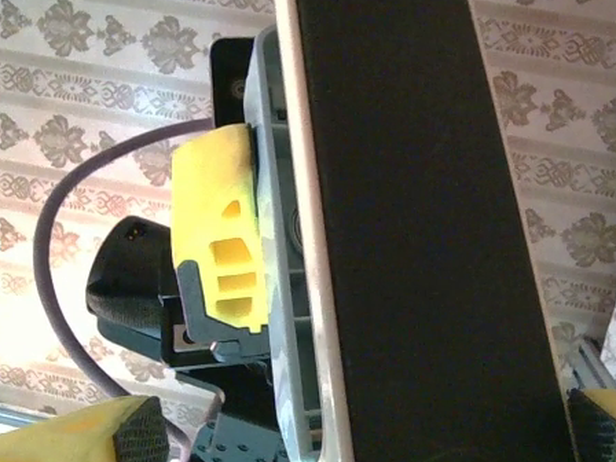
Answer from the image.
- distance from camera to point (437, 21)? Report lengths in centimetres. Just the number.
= 9.6
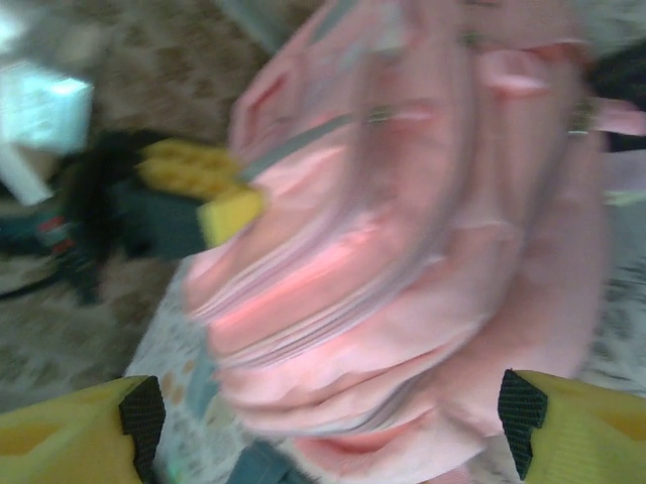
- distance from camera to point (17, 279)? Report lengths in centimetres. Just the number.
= 59.4
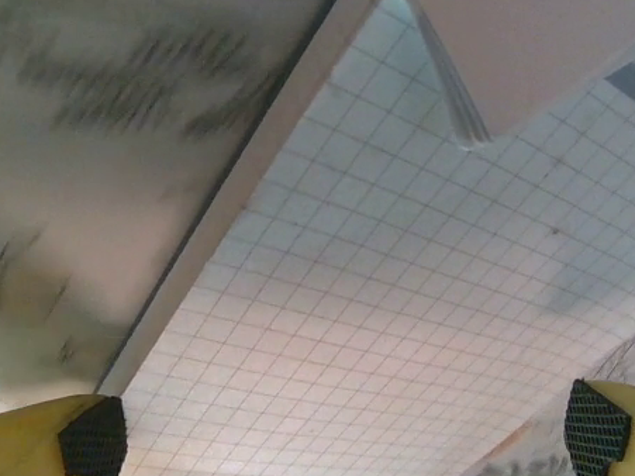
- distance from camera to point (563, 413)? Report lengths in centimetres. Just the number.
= 17.8
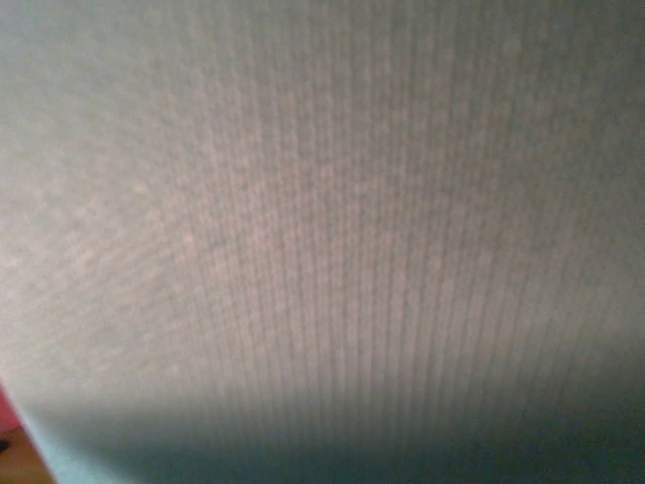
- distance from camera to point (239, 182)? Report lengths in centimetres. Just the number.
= 2.4
